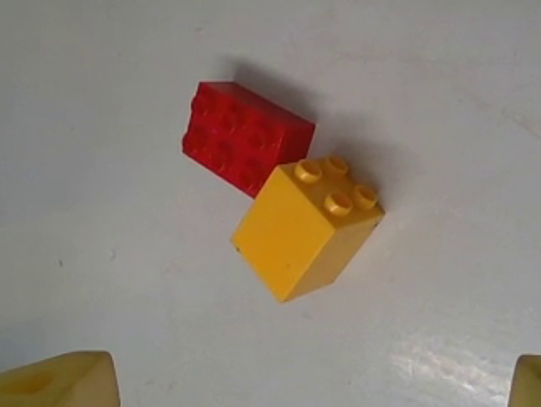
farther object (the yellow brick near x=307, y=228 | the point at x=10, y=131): The point at x=10, y=131.
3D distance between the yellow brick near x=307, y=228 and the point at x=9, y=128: 0.25 m.
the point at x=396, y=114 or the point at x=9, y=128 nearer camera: The point at x=396, y=114.
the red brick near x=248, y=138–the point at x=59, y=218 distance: 0.17 m.
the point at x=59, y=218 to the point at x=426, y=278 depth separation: 0.15 m.
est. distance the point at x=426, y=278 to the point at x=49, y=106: 0.24 m.
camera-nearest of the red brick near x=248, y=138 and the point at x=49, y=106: The red brick near x=248, y=138.
